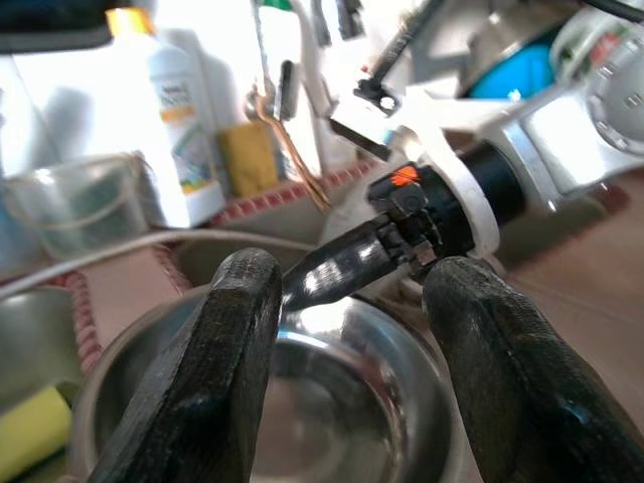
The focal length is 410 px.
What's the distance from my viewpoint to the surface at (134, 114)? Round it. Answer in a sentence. The photo places the surface at (134, 114) at a depth of 17 inches.
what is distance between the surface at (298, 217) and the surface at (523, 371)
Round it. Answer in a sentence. Measured point to point, the surface at (298, 217) and the surface at (523, 371) are 20 inches apart.
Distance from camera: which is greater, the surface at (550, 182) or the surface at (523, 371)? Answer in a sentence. Depth comparison of the surface at (550, 182) and the surface at (523, 371): the farther is the surface at (550, 182).
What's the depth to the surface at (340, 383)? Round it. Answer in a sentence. From where the picture was taken, the surface at (340, 383) is about 8 inches away.
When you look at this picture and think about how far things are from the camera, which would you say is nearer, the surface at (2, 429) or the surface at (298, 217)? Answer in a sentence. Between the surface at (2, 429) and the surface at (298, 217), the lens is nearest to the surface at (2, 429).
